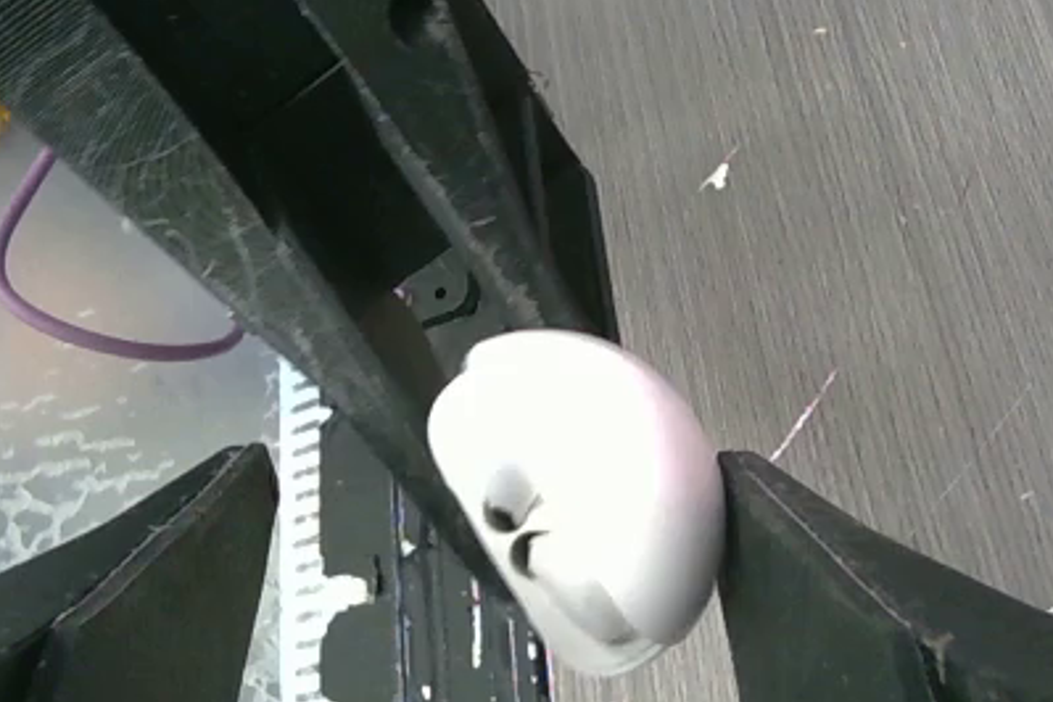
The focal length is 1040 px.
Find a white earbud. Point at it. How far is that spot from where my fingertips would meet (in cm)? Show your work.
Where the fingertips would meet: pixel (487, 469), depth: about 14.9 cm
White earbud: pixel (574, 452), depth: about 13.0 cm
Ahead = object depth - fingertip depth = 13.0 - 14.9 = -1.9 cm
Right of the fingertips: about 1.1 cm
Down from the fingertips: about -0.4 cm
Straight-line distance = sqrt(ahead^2 + right^2 + down^2) = sqrt((-1.9)^2 + 1.1^2 + (-0.4)^2) = 2.2 cm
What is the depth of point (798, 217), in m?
0.39
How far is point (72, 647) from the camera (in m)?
0.08
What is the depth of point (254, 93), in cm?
17.6
